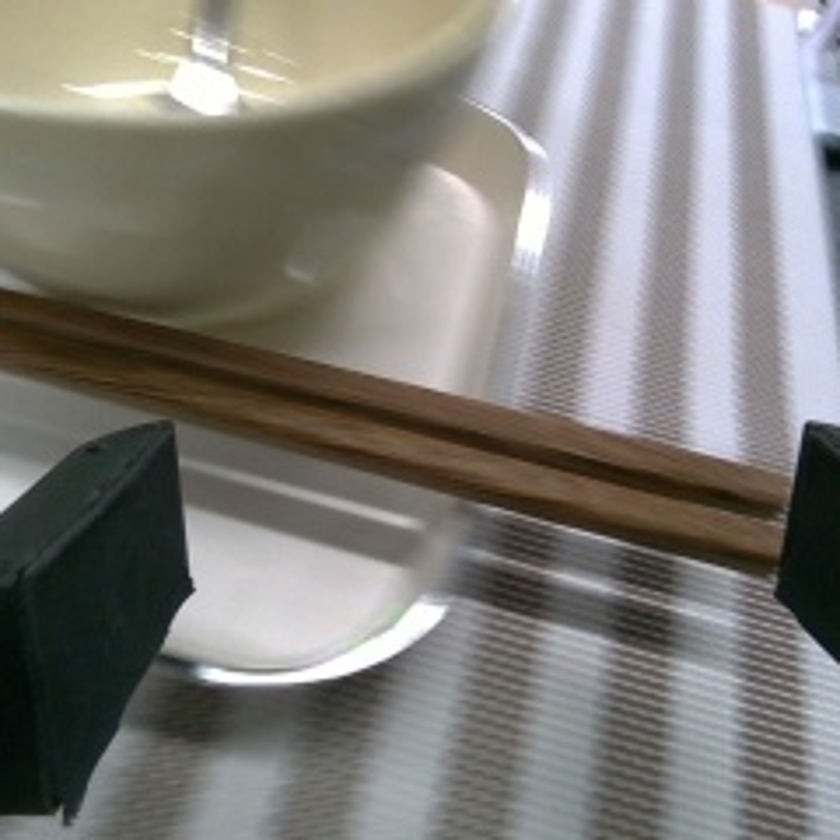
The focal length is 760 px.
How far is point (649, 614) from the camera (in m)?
0.135
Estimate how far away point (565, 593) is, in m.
0.136
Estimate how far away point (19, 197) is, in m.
0.104
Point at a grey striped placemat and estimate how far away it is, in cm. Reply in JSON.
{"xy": [621, 705], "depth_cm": 12.5}
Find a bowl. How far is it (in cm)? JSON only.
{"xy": [173, 215], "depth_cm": 10.6}
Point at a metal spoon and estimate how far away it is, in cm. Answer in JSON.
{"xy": [201, 82], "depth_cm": 15.8}
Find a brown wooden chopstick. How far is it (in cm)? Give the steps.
Location: (642, 491)
Opposite edges: (216, 425), (237, 343)
Size in pixels = √((237 - 216)² + (425 - 343)²) = 85 px
Actual size ≈ 1.4 cm
Distance from the camera = focal length × actual size / size in pixels = 760 × 1.4 / 85 = 12.5 cm
